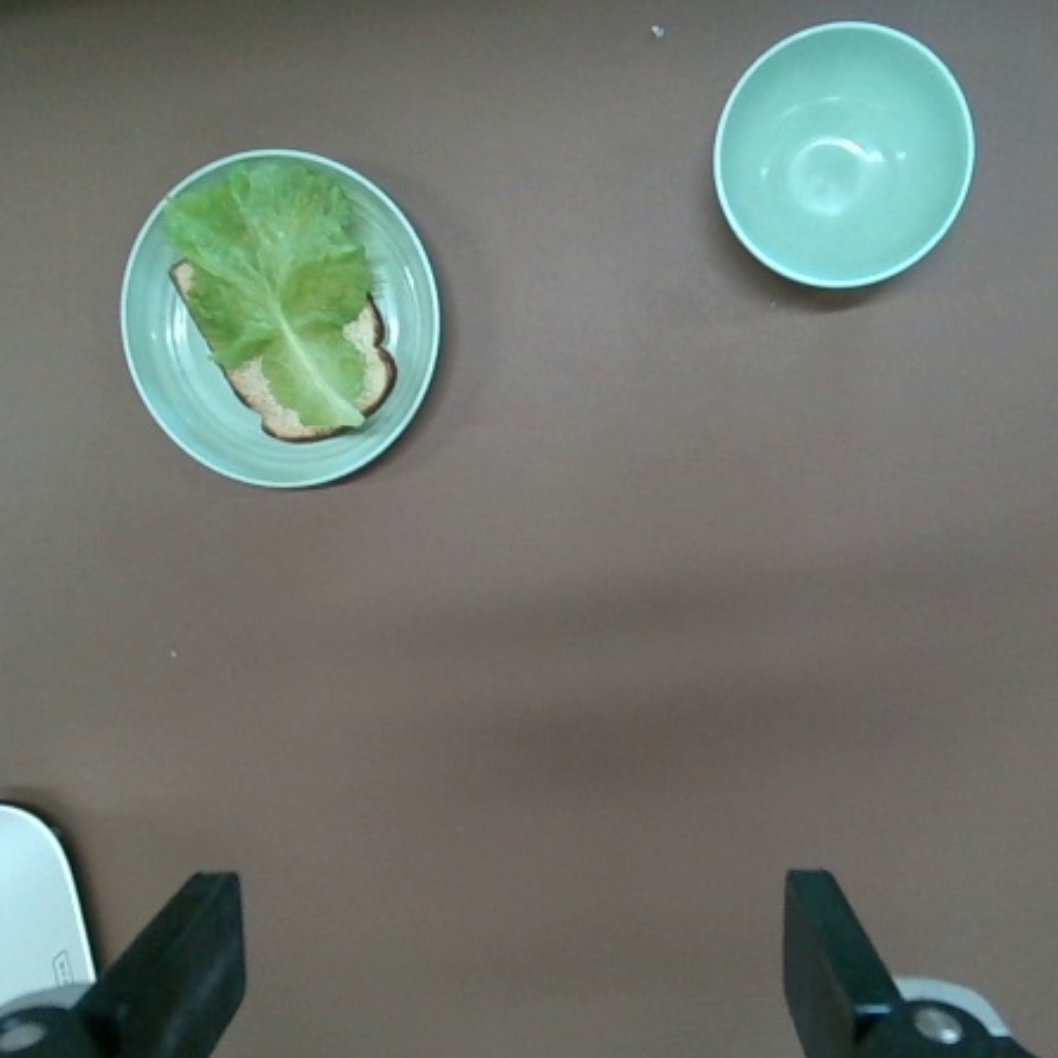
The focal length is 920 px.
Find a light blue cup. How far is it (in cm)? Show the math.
Location: (842, 141)
Edge pixels: (844, 22), (844, 286)
Apparent size = 286 − 22 = 264 px
Actual size ≈ 13.5 cm
Depth = focal length × actual size ÷ apparent size = 920 × 13.5 ÷ 264 = 47.0 cm
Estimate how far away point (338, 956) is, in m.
0.632
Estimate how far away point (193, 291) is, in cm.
55.5
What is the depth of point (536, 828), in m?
0.605
